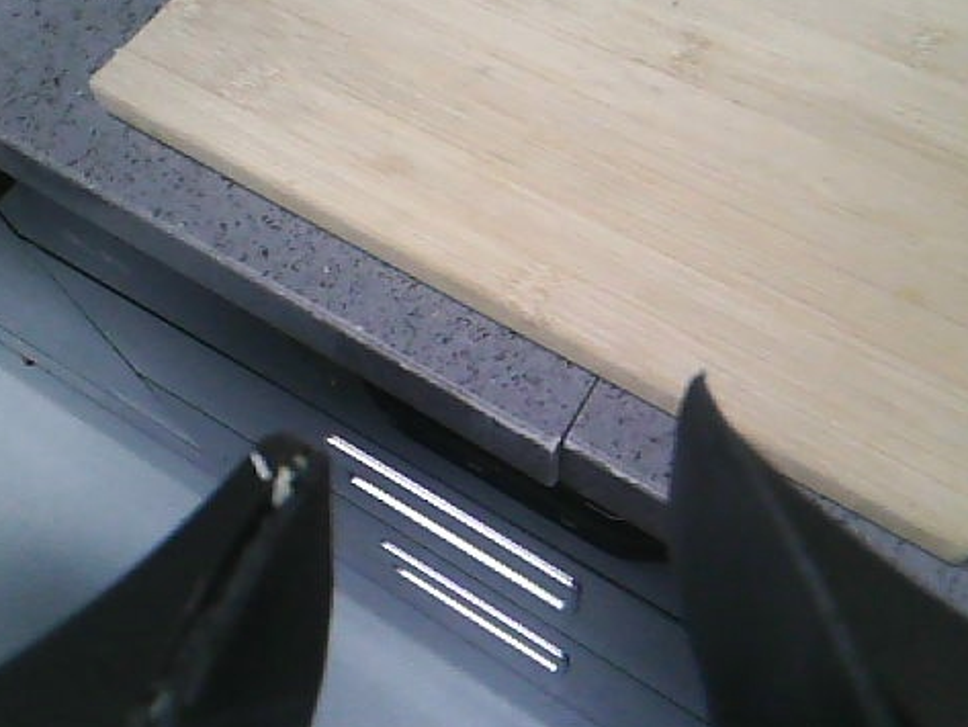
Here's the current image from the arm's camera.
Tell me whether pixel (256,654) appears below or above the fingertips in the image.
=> Below.
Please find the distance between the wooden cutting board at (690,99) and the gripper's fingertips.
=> 262 millimeters.
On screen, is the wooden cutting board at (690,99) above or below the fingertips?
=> Above.
